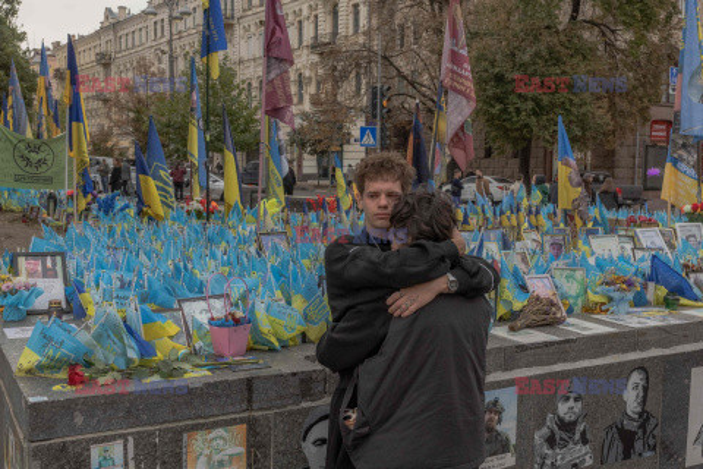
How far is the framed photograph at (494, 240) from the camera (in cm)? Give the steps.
Endpoints: (483, 244), (507, 244)
Actual span ≈ 18.4 cm
Span in pixels = 507 - 483 = 24 px
Focal length ≈ 770 px
Depth = focal length · actual span / span in pixels = 770 · 18.4 / 24 = 590.3 cm
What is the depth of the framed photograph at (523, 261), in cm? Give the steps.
Endpoints: (520, 251), (526, 274)
Actual span ≈ 15.7 cm
Span in pixels = √((526 - 520)² + (274 - 251)²) = 24 px
Depth = focal length · actual span / span in pixels = 770 · 15.7 / 24 = 503.7 cm
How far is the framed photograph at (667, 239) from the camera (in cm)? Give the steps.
Endpoints: (664, 227), (674, 250)
Actual span ≈ 22.3 cm
Span in pixels = √((674 - 664)² + (250 - 227)²) = 25 px
Depth = focal length · actual span / span in pixels = 770 · 22.3 / 25 = 686.8 cm
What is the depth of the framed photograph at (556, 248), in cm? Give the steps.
Endpoints: (556, 234), (556, 259)
Actual span ≈ 22.6 cm
Span in pixels = 259 - 234 = 25 px
Depth = focal length · actual span / span in pixels = 770 · 22.6 / 25 = 696.1 cm
